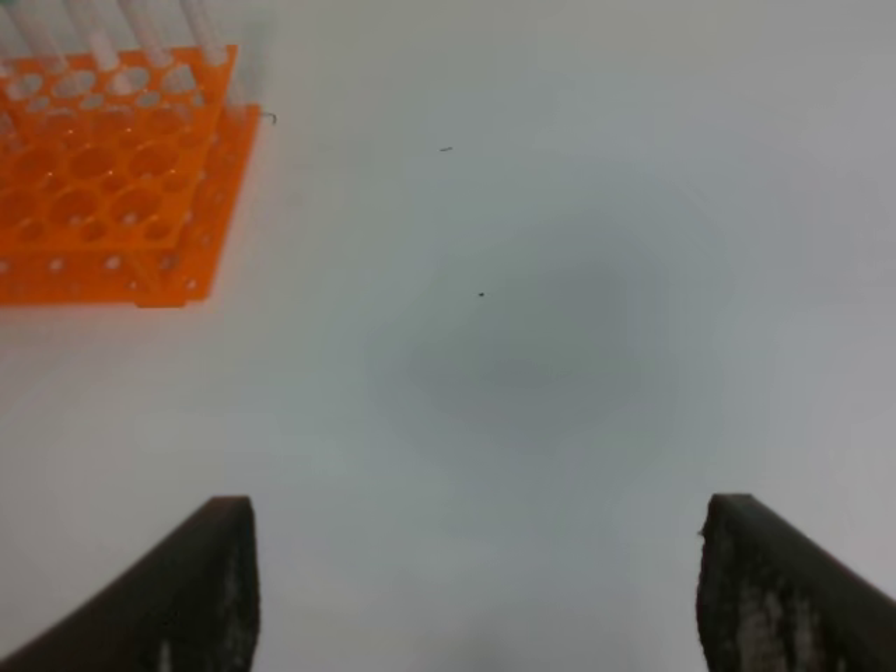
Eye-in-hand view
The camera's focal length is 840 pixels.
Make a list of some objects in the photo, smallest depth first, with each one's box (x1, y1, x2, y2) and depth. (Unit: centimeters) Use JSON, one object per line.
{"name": "orange test tube rack", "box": [0, 46, 260, 307], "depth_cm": 46.6}
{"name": "clear plastic test tube", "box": [181, 0, 245, 116], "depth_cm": 49.3}
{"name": "clear plastic test tube", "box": [64, 0, 133, 95], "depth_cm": 49.9}
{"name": "clear plastic test tube", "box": [0, 0, 69, 74], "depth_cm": 50.5}

